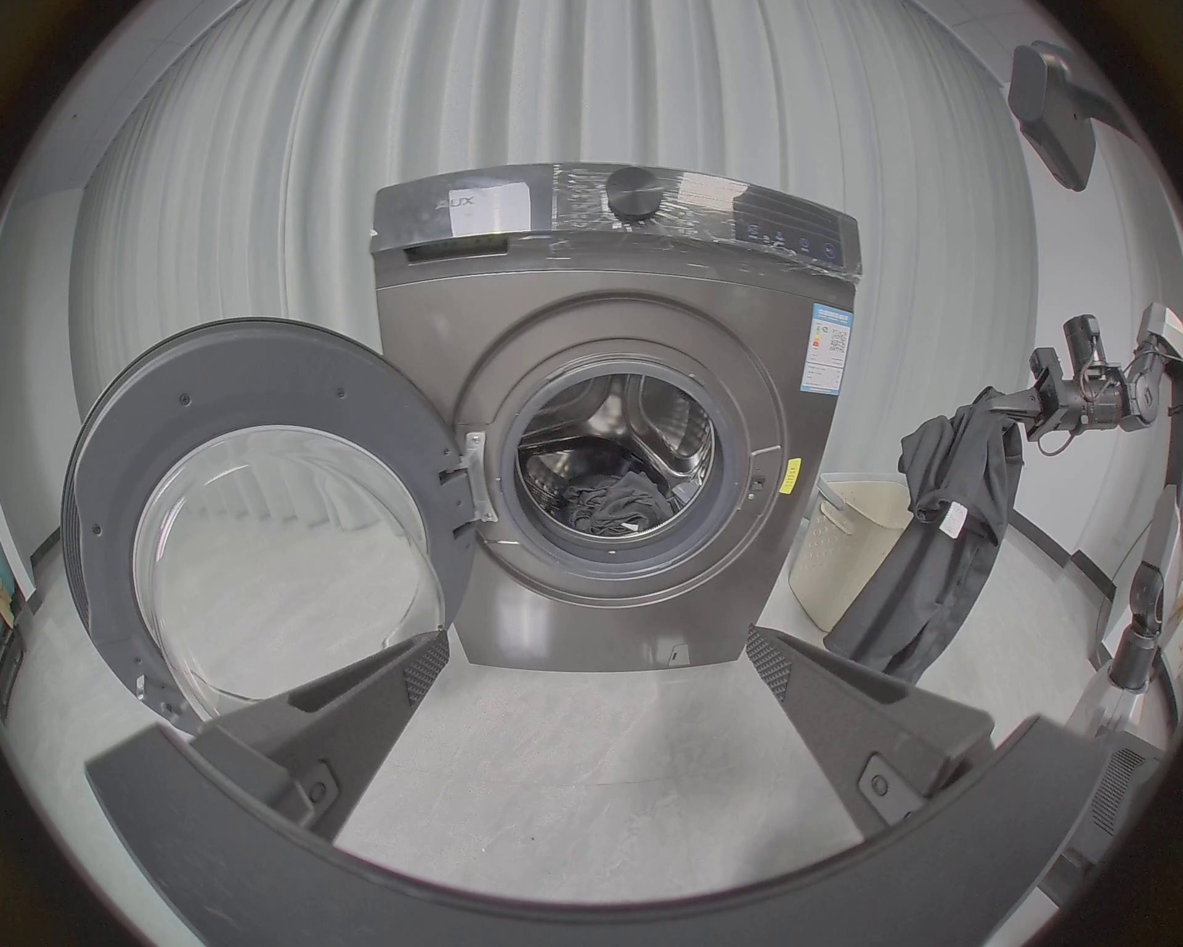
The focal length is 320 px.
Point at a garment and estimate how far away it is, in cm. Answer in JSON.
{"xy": [605, 504], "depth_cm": 56.4}
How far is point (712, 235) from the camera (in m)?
0.271
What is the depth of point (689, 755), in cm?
44.9
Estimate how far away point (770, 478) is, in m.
0.414
